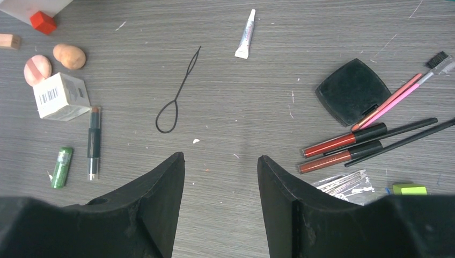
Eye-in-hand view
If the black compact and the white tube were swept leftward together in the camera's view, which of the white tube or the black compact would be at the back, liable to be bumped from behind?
The black compact.
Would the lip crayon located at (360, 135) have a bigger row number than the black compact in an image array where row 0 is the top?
Yes.
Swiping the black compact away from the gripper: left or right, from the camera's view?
Right.
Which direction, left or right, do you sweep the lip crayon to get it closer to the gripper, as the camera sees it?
Left.
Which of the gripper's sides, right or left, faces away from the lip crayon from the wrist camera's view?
Left.
